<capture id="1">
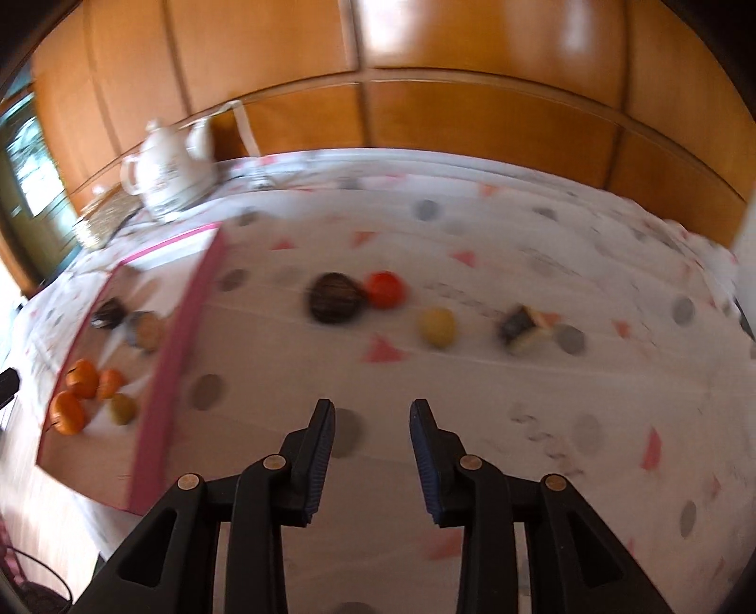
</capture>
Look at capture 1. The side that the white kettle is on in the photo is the left.
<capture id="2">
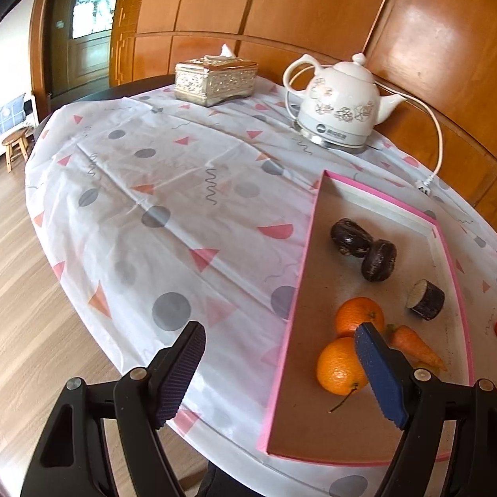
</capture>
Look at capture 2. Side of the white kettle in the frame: right.
